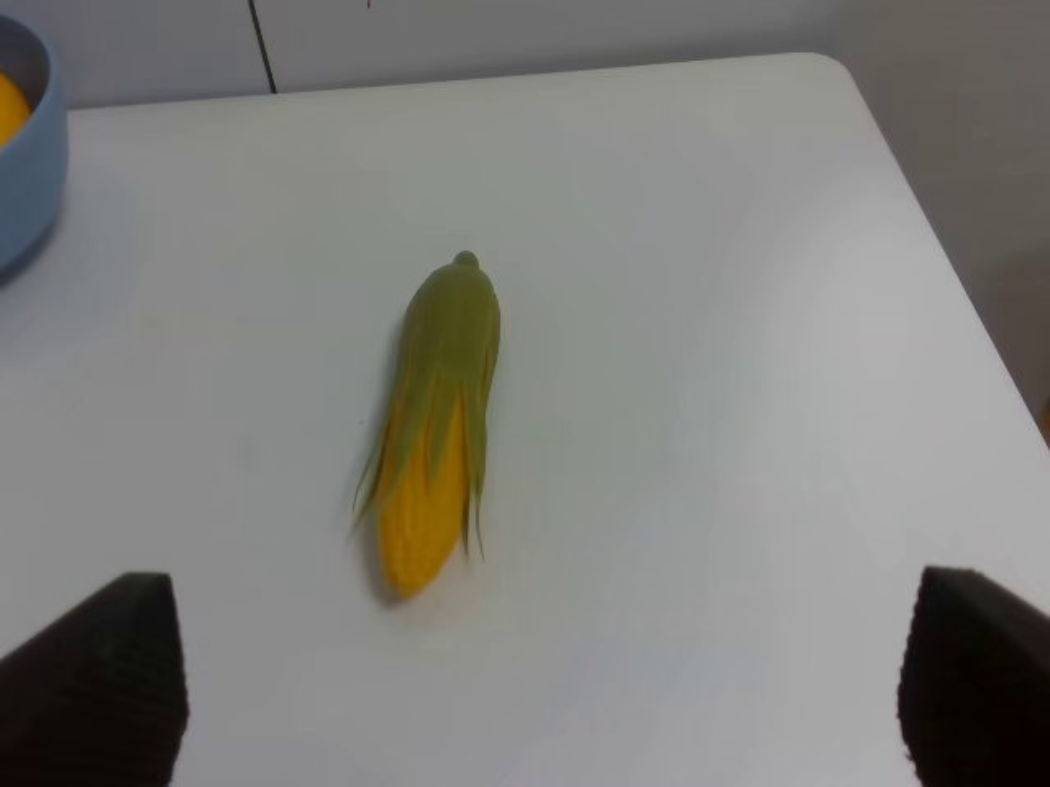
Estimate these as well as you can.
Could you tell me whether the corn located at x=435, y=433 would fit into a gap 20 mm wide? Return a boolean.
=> False
